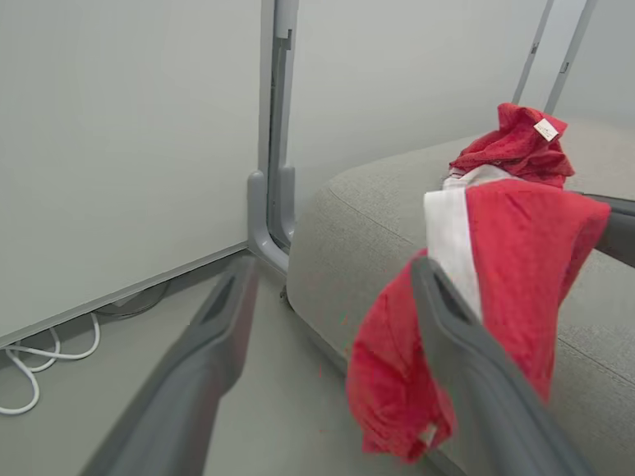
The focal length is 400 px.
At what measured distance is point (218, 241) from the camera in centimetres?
83.8

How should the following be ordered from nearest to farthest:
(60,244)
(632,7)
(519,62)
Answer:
(60,244)
(632,7)
(519,62)

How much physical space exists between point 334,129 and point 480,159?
0.468m

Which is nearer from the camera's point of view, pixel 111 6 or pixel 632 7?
pixel 111 6

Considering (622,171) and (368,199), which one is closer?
(368,199)

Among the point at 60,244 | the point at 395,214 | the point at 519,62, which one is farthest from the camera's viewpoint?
the point at 519,62

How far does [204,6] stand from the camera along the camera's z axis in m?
0.603

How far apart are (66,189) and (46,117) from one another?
105 millimetres

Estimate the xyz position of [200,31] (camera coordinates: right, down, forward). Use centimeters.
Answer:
(-17.5, -31.4, 61.6)

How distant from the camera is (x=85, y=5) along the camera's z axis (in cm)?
50.6

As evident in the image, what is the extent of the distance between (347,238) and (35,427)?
1.741ft

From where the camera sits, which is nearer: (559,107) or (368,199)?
(368,199)

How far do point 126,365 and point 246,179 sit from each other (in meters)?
0.399

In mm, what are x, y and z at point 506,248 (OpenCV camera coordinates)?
(84, 4, 172)

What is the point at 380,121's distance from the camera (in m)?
1.002

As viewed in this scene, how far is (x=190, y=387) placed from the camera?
0.070 m

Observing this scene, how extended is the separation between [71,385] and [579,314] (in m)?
0.726

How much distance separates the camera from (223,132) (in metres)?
0.726

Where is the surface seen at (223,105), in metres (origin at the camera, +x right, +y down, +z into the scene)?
(-0.159, -0.229, 0.701)

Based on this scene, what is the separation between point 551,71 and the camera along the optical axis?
133.3 cm

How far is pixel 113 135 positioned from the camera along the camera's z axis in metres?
0.604

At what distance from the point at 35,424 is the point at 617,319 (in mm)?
761

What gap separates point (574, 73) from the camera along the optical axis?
1281 mm
